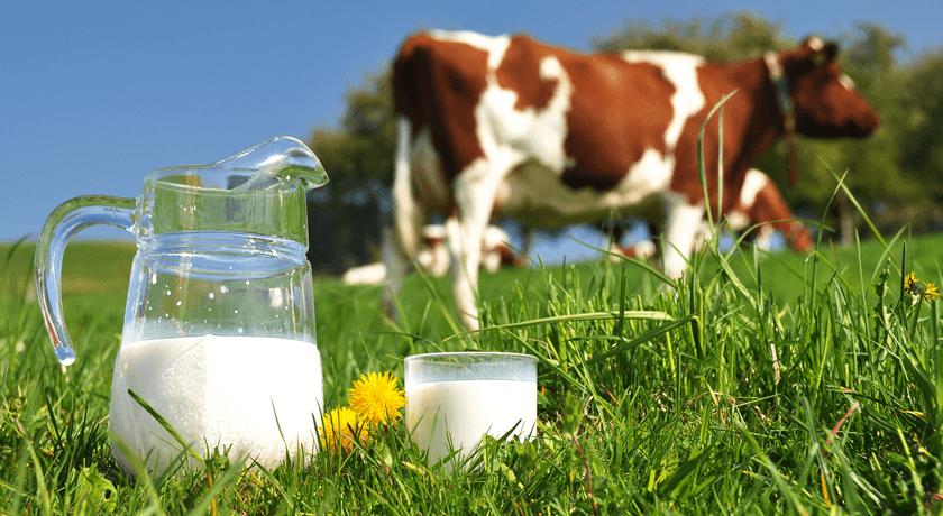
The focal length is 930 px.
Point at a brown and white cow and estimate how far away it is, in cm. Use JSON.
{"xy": [588, 136], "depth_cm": 396.5}
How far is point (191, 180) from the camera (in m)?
1.768
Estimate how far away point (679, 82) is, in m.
4.323
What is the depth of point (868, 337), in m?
1.841
